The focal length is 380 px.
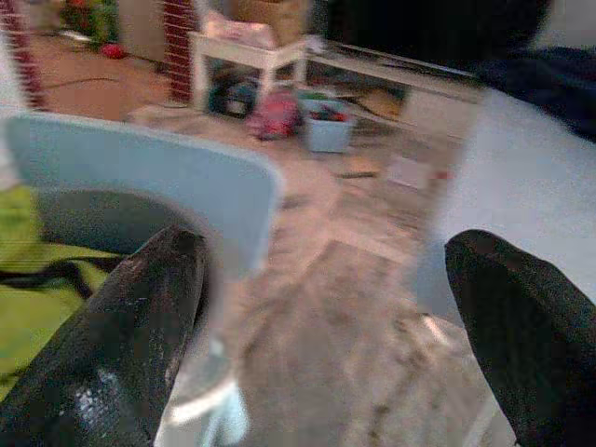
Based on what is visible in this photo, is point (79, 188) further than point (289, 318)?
No

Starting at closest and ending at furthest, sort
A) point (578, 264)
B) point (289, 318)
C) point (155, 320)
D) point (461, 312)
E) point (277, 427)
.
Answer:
point (155, 320), point (461, 312), point (578, 264), point (277, 427), point (289, 318)

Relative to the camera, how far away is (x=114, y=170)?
500 millimetres

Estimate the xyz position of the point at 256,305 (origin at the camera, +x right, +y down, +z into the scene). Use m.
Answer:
(-0.121, 0.248, 1.087)

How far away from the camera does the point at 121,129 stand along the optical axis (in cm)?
48.0

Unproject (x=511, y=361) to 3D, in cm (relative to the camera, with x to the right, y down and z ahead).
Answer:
(4.2, 2.8, 7.4)

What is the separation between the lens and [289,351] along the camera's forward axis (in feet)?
3.233

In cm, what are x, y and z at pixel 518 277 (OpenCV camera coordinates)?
(4.3, 1.1, 7.2)

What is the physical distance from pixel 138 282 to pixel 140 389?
18mm

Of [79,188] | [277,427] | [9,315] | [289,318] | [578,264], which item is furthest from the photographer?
[289,318]

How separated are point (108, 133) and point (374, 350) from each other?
845mm

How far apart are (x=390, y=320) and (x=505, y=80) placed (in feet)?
2.585

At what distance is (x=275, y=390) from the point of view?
2.954ft

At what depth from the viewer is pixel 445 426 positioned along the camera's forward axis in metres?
0.886

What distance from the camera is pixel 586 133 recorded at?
37.6cm

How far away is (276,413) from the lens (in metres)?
0.859

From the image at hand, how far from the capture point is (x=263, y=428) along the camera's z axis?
832 millimetres

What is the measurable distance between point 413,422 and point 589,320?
3.176ft

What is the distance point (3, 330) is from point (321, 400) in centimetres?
74.3

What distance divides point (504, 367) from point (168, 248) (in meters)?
0.075

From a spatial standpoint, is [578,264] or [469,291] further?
[578,264]

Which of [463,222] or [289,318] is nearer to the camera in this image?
[463,222]

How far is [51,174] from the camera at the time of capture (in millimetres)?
516
